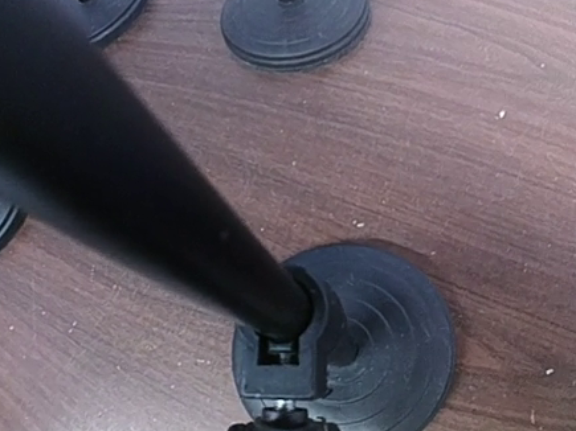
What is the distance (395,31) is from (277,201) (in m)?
0.146

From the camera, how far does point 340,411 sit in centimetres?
19.6

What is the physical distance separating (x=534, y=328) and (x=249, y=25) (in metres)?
0.259

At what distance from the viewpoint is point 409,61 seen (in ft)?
0.900

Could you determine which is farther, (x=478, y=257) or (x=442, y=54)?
(x=442, y=54)

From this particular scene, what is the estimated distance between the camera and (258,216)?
25.7 cm

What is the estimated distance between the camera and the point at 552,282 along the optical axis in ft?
0.687

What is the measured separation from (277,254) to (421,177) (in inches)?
3.61

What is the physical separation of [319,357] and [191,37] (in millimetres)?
299

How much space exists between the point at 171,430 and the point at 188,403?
1.9 centimetres

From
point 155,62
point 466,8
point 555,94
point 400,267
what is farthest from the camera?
point 155,62

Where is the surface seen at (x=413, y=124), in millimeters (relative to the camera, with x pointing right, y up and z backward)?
(75, 54, -258)

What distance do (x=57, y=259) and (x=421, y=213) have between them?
234mm

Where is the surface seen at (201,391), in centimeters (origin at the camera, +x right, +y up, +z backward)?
(-4.6, -9.6, -22.8)

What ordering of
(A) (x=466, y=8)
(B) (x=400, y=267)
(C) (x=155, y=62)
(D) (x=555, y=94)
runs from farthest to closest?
(C) (x=155, y=62)
(A) (x=466, y=8)
(D) (x=555, y=94)
(B) (x=400, y=267)

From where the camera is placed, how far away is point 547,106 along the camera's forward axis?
0.798ft

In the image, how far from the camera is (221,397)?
0.225 metres

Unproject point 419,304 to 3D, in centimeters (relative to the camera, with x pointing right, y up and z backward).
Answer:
(6.3, -4.3, -20.8)

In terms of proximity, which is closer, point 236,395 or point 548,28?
point 236,395

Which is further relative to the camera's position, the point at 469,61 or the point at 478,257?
the point at 469,61

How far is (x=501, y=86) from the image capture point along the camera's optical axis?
25.5 centimetres

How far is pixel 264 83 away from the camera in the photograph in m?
0.291

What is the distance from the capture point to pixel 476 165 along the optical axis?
9.49 inches
